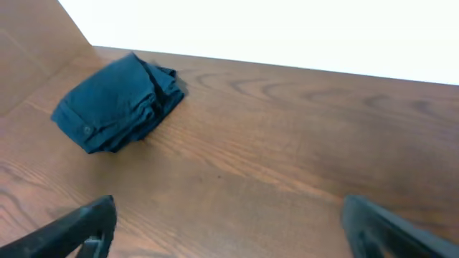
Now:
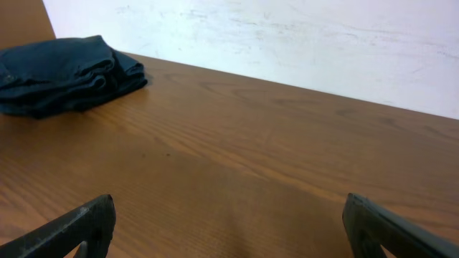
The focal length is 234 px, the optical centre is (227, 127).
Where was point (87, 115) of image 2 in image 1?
[147, 141]
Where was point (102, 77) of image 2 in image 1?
[150, 109]
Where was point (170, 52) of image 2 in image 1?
[195, 48]
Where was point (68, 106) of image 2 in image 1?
[132, 138]
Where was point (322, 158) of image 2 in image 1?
[346, 164]
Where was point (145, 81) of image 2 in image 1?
[183, 94]
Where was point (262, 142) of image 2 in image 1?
[293, 153]
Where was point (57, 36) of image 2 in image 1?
[89, 42]
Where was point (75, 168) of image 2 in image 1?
[157, 197]
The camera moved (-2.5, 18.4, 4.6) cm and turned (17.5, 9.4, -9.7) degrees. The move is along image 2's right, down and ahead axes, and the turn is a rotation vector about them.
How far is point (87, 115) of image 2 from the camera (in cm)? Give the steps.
In image 1: (147, 141)
Lens distortion: small
Without the rotation = (147, 141) rotated by (-17.5, -9.4, 9.7) degrees = (86, 201)
Disparity in y = 201 - 115 = 86 px
Pixels from centre = 201 - 127 = 74 px
Depth = (focal length * move down - pixels from centre * move ahead) / disparity = (234 * 18.4 - 74 * 4.6) / 86 = (4305.6 - 340.4) / 86 = 3965.2 / 86 = 46.1 cm
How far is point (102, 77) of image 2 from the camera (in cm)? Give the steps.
In image 1: (150, 109)
Lens distortion: small
Without the rotation = (150, 109) rotated by (-17.5, -9.4, 9.7) degrees = (101, 165)
Disparity in y = 165 - 77 = 88 px
Pixels from centre = 165 - 127 = 38 px
Depth = (focal length * move down - pixels from centre * move ahead) / disparity = (234 * 18.4 - 38 * 4.6) / 88 = (4305.6 - 174.8) / 88 = 4130.8 / 88 = 46.9 cm
